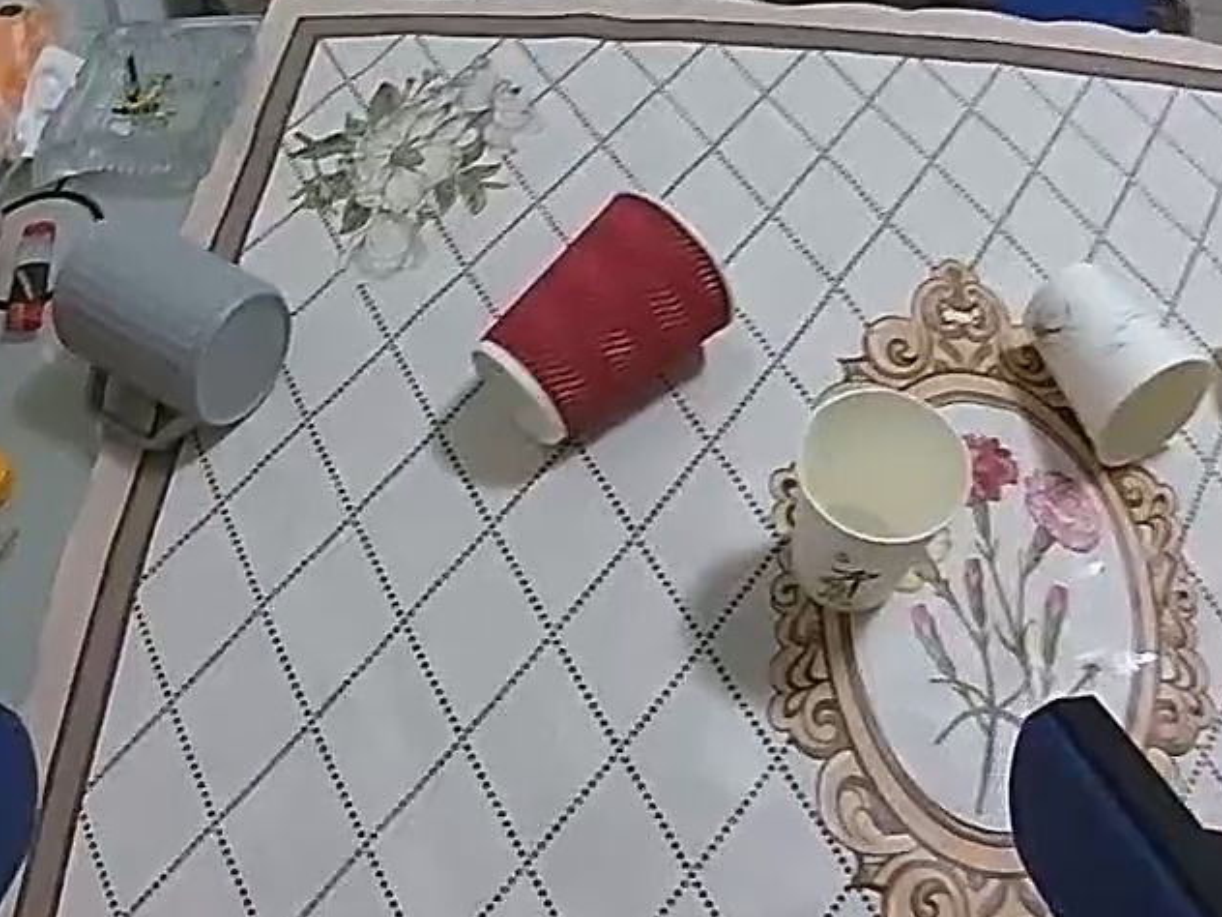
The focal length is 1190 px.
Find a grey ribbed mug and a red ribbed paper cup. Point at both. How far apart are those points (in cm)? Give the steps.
Grey ribbed mug: pixel (178, 341), depth ≈ 56.3 cm
Red ribbed paper cup: pixel (619, 314), depth ≈ 56.3 cm
Difference across the image ≈ 21.3 cm
Depth difference = 56.3 − 56.3 = 0.0 cm
Total distance = √(difference across the image² + depth difference²) = √(21.3² + 0.0²) = 21.3 cm
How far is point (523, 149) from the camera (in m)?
0.731
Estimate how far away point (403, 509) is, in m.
0.582
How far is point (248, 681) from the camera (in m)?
0.528
